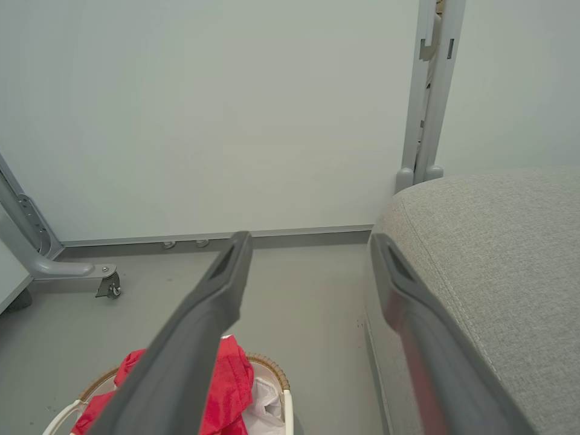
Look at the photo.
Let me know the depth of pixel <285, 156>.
Pixel <285, 156> sits about 27.7 inches away.
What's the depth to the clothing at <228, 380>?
I'd estimate 16.3 inches.
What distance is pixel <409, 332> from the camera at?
About 2.8 inches.
